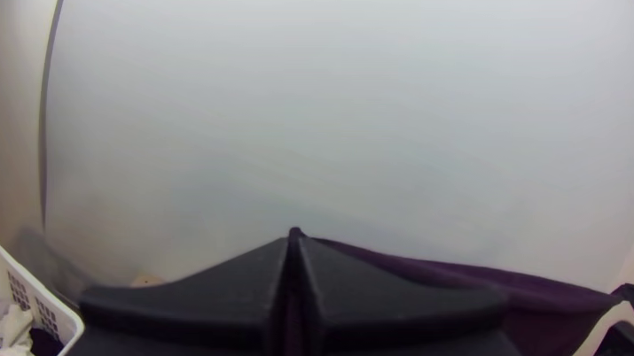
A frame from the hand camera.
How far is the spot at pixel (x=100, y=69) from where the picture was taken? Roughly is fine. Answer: Approx. 50cm.
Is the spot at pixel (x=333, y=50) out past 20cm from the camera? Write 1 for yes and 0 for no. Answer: 1
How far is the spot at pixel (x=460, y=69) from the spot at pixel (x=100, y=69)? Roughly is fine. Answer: Approx. 71cm.
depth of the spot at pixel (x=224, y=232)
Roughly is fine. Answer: Approx. 59cm.
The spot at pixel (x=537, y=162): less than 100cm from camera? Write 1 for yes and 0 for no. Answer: 1
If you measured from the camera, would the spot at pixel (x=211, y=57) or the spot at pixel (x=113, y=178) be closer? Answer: The spot at pixel (x=211, y=57).
